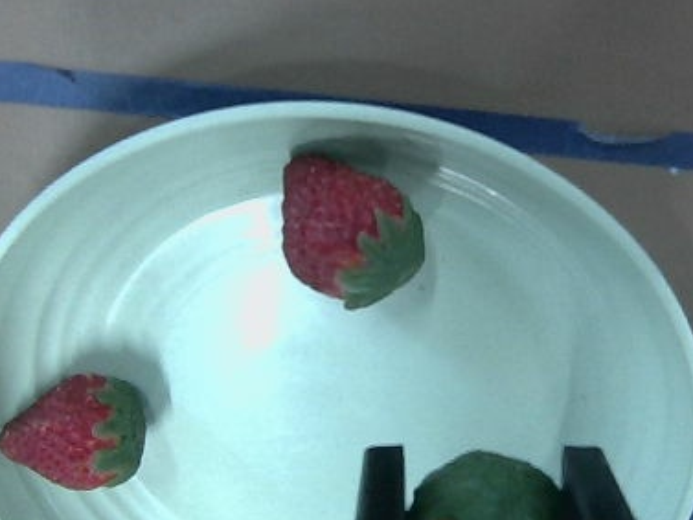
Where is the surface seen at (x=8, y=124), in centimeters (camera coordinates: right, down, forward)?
(-8.3, -3.3, 22.0)

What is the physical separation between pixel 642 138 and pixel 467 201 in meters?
0.046

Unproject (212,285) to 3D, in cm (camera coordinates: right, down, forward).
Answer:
(-3.4, 0.7, 22.6)

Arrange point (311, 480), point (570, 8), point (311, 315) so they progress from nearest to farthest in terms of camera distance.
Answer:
point (570, 8) < point (311, 315) < point (311, 480)

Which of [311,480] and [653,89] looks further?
[311,480]

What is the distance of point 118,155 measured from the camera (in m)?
0.191

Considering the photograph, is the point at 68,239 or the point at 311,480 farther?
the point at 311,480

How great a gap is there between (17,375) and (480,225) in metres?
0.127

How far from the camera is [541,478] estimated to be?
0.148 metres

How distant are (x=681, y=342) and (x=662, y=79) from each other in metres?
0.063

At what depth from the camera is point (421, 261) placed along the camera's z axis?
0.201 metres

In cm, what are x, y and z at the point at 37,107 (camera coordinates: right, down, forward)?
(-7.5, -3.7, 21.8)

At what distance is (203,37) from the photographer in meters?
0.205

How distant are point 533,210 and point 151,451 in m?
0.132

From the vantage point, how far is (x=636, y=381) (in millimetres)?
218

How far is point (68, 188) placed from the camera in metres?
0.196

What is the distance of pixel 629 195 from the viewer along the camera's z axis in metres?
0.212

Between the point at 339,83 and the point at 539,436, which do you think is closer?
the point at 339,83

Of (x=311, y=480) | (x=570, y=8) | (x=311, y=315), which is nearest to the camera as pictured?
(x=570, y=8)

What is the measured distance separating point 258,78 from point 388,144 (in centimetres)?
3.7

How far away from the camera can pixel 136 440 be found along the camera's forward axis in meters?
0.236

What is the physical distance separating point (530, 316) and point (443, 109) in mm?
58

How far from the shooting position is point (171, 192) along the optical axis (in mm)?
206
